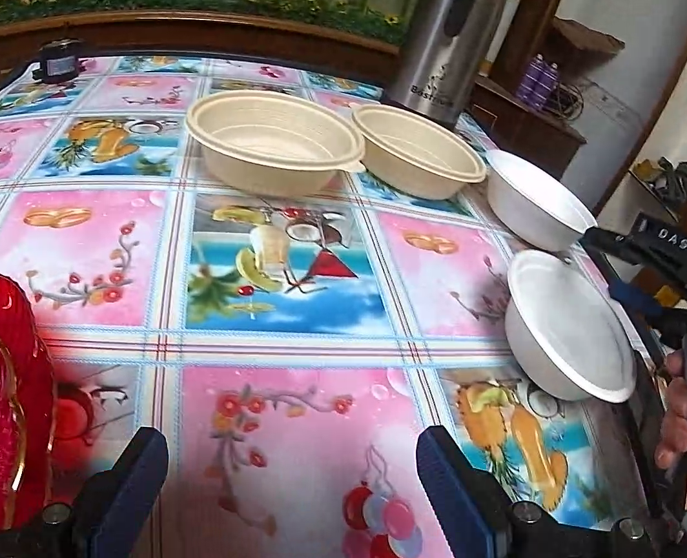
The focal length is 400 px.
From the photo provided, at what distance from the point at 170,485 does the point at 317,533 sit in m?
0.067

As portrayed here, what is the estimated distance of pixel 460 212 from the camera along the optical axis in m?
0.393

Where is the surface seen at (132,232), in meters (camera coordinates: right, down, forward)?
(-0.138, -0.034, 0.237)

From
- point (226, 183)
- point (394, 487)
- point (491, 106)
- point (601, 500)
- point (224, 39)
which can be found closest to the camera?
point (394, 487)

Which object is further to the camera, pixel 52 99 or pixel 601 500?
pixel 52 99

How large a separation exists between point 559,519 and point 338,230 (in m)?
0.253

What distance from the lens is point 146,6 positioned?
3.068 ft

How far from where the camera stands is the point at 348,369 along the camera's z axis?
0.215m

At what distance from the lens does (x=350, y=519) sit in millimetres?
154

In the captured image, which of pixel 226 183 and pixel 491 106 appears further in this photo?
pixel 491 106

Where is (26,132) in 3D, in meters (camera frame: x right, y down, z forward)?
(-0.315, -0.166, 0.293)

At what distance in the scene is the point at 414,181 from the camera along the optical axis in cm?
35.5

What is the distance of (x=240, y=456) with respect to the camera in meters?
0.160

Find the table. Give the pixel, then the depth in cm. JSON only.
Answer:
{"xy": [104, 263], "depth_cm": 21.2}

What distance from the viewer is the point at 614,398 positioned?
0.208 metres

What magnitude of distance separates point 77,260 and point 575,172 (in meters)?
1.879

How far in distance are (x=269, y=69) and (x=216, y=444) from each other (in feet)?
1.890

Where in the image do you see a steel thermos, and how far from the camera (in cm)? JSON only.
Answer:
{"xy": [447, 31], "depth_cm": 45.0}

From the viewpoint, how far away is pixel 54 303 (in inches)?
7.10
